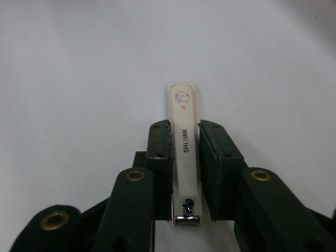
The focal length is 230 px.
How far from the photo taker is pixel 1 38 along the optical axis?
0.491 ft

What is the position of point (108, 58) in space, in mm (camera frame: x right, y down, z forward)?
(-36, -41, 139)

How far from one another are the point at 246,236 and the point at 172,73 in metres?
0.09

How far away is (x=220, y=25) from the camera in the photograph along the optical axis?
0.479 feet

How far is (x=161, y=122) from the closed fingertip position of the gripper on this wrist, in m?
0.02

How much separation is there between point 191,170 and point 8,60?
13.7 cm

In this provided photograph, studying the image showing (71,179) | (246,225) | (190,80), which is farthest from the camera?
(190,80)

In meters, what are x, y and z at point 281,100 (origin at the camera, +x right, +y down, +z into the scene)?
(0.061, -0.014, 0.122)

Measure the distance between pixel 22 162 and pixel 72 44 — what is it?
78 mm

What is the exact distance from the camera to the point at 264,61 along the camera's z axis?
133mm

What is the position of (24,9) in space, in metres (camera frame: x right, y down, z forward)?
(-0.102, -0.083, 0.160)

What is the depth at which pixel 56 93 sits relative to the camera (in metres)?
0.13

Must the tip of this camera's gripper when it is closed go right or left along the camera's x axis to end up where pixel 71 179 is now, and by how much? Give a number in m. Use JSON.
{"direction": "left", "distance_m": 0.055}

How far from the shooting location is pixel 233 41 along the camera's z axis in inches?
5.51

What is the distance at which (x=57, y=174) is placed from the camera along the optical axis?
0.11 meters

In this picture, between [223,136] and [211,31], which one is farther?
[211,31]

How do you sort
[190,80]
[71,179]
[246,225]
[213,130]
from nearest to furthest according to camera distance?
[246,225] < [213,130] < [71,179] < [190,80]

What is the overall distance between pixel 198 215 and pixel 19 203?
0.09 metres

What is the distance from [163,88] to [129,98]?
0.02 m

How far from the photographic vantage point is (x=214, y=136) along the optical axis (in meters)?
0.08

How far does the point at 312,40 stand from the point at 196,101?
0.275 feet

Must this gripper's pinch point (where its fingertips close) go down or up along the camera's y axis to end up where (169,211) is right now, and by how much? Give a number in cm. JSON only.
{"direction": "down", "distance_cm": 2.0}

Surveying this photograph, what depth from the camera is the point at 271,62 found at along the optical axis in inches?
5.22

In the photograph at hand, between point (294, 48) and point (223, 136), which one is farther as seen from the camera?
point (294, 48)

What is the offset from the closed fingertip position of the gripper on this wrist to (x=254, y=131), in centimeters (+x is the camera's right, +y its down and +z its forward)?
(3.6, -0.6, 0.3)

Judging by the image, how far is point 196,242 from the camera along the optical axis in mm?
96

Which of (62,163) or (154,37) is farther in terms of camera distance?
(154,37)
